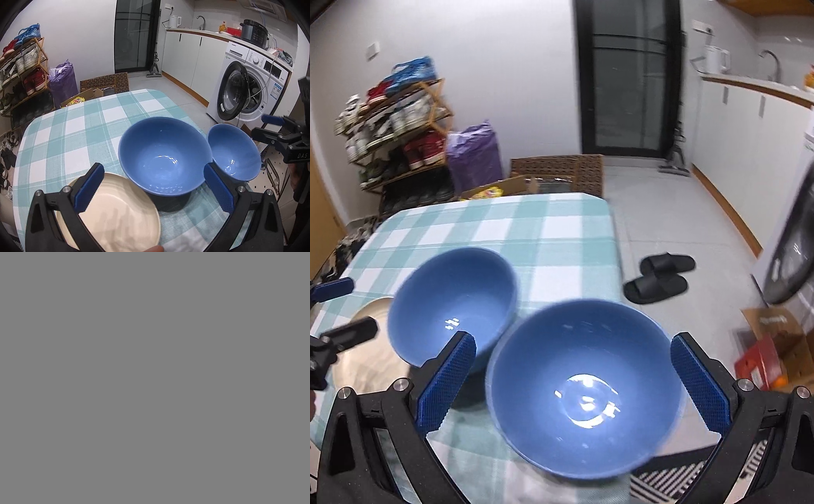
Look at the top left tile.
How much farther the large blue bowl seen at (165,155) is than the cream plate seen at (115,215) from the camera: 102 mm.
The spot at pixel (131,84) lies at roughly 1612 mm from the camera.
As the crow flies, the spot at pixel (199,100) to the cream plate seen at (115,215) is 1505 mm.
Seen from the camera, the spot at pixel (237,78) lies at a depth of 724 mm.
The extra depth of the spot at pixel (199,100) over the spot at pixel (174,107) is 956 mm.
